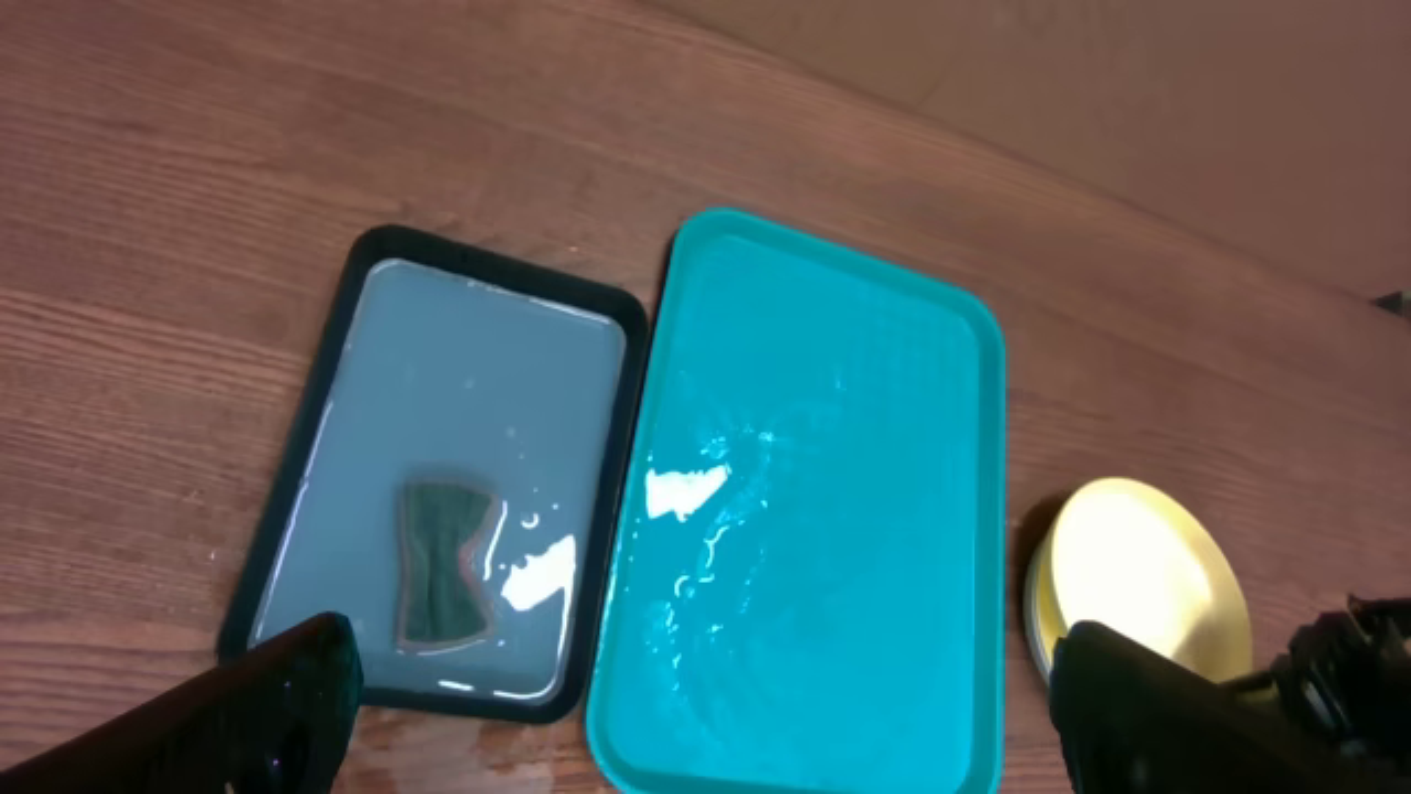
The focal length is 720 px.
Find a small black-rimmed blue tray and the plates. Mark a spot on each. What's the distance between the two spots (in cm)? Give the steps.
Small black-rimmed blue tray: at (378, 398), depth ≈ 43.4 cm
Plates: at (1136, 576), depth ≈ 60.0 cm
Gap across the image ≈ 58.2 cm
Depth gap = 60.0 - 43.4 = 16.6 cm
Total distance = √(gap across the image² + depth gap²) = √(58.2² + 16.6²) = 60.5 cm
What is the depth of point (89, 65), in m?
0.43
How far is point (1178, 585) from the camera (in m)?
0.61
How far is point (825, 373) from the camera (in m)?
0.56
